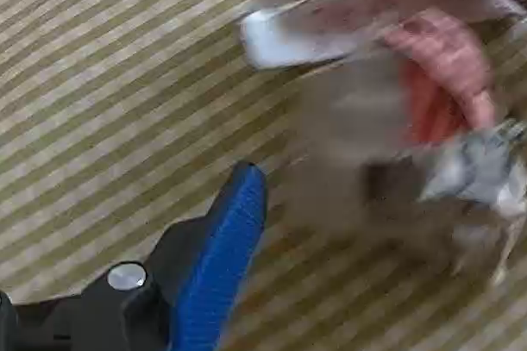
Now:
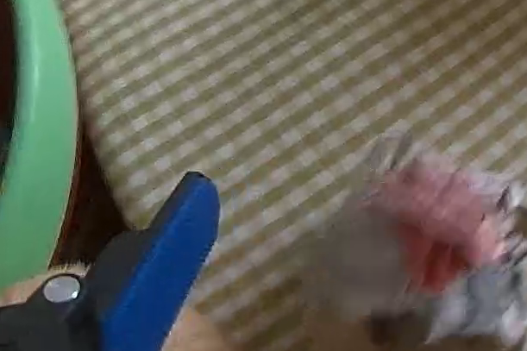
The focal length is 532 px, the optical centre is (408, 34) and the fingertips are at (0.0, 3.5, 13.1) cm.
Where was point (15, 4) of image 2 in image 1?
out of view
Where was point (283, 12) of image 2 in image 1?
[139, 186]
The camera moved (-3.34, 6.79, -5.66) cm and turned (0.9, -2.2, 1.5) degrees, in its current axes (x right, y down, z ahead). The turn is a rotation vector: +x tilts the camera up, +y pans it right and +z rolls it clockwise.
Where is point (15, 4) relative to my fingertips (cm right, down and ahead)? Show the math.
In image 1: out of view, so can't triangulate
Depth by eye ≈ 17.3 cm
Right of the camera ≈ -16.0 cm
Down from the camera ≈ -1.2 cm
Offset = (right, down, depth) − fingertips = (-16.0, -1.2, 17.3) − (0.0, 3.5, 13.1) = (-16.0, -4.7, 4.2) cm
Between the fingers? no
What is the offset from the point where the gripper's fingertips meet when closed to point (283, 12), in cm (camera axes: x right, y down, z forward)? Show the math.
In image 1: (139, 186)
Lens distortion: too large to triangulate
Depth by eye ≈ 22.1 cm
Right of the camera = (x − centre x) × depth ÷ focal length = (283 − 408) × 22.1 ÷ 532 = -5.2 cm
Down from the camera = (y − centre y) × depth ÷ focal length = (12 − 34) × 22.1 ÷ 532 = -0.9 cm
Offset = (right, down, depth) − fingertips = (-5.2, -0.9, 22.1) − (0.0, 3.5, 13.1) = (-5.2, -4.4, 9.0) cm
Between the fingers? no
